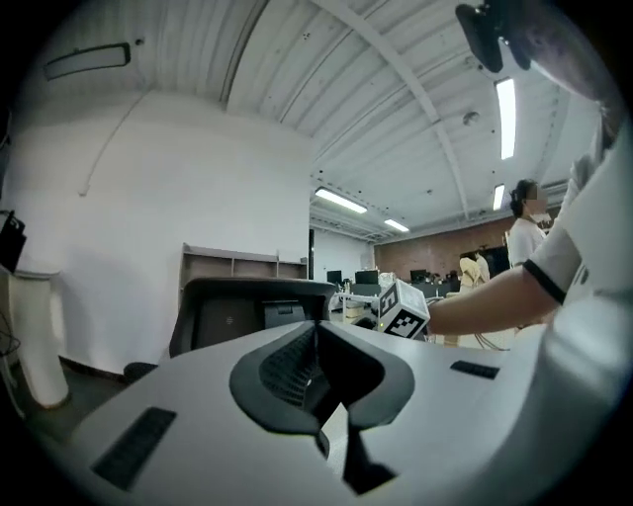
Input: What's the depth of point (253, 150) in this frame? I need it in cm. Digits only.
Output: 118.4
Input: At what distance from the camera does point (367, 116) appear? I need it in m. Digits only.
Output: 1.308
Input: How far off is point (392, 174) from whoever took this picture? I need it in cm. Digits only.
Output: 233.8
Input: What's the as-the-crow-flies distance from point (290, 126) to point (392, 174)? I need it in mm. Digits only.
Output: 1878
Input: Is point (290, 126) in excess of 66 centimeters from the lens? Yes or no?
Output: Yes.
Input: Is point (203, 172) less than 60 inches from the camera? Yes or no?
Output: Yes.
